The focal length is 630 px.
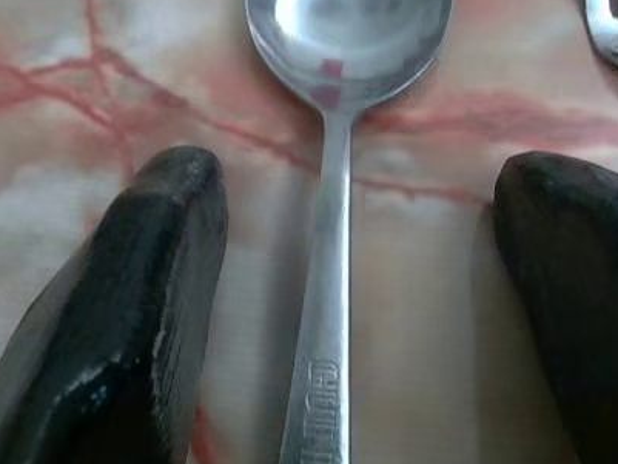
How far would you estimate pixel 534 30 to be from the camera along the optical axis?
0.119m

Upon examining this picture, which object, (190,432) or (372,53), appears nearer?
(190,432)

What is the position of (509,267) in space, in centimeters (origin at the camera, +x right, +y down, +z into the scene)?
(3.0, 0.5, 9.6)

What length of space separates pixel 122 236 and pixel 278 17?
0.058 meters

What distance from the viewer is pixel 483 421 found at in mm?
85

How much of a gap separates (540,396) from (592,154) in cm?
4.3

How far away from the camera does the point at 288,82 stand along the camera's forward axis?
4.34 inches

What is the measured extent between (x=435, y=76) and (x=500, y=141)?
1.7 centimetres

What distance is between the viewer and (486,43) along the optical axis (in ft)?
0.385

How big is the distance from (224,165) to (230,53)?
2.5cm

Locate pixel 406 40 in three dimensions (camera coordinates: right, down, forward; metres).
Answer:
(0.017, -0.034, 0.113)

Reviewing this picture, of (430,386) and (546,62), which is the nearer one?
(430,386)

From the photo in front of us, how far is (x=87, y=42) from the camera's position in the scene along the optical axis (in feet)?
0.382

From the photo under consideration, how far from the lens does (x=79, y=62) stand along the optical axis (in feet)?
0.373

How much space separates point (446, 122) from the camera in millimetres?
110

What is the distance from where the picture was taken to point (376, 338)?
91 mm

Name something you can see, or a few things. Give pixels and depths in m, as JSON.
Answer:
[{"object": "spoon", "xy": [345, 147], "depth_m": 0.104}]
